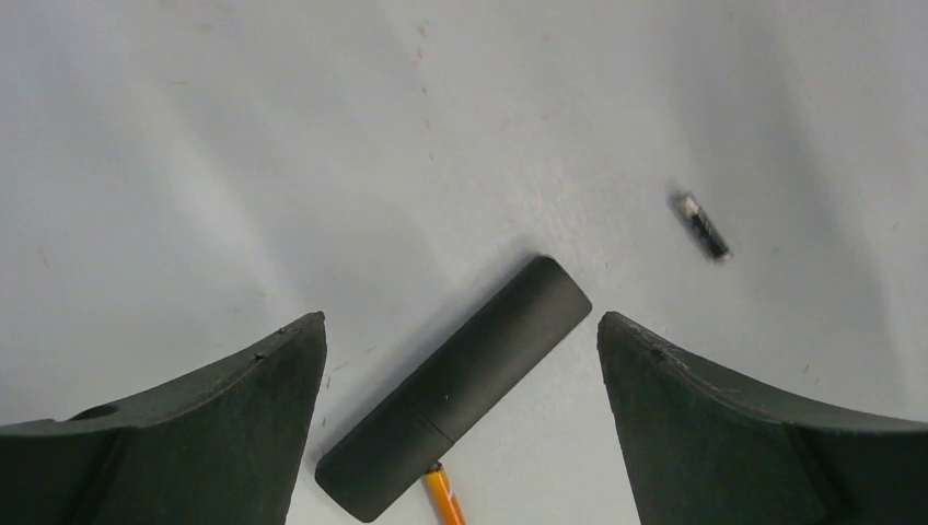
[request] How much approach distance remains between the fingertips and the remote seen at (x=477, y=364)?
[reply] around 0.9 inches
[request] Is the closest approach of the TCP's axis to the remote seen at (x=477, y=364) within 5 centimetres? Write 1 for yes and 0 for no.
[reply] 0
